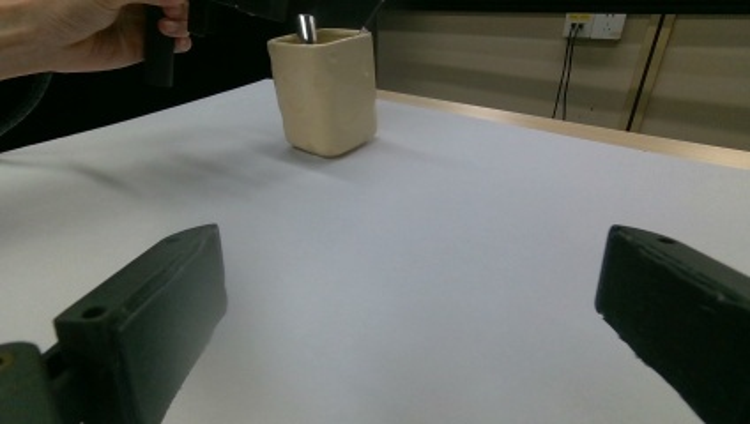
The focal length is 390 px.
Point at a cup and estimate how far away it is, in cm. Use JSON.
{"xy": [326, 90], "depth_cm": 34.5}
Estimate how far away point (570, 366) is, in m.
0.177
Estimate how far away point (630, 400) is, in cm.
16.1
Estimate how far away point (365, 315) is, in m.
0.211
